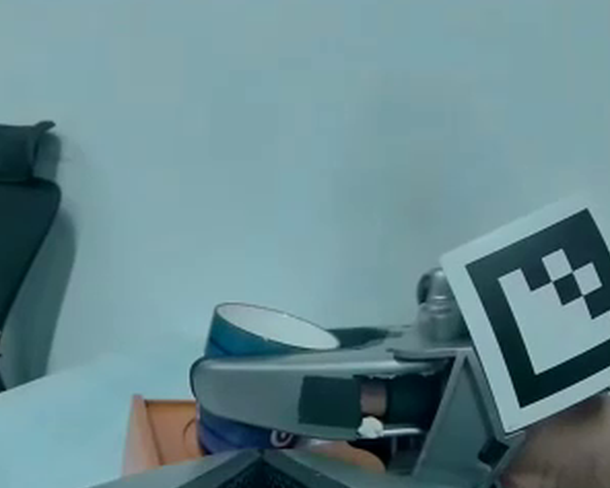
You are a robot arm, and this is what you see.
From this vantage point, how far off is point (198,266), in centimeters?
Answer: 55.9 cm, roughly.
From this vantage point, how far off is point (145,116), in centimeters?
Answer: 60.1 cm, roughly.
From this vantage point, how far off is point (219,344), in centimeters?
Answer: 14.4 cm, roughly.
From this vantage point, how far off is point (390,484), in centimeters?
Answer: 7.4 cm, roughly.
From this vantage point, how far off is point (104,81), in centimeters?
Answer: 62.4 cm, roughly.
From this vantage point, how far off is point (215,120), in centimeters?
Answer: 58.0 cm, roughly.
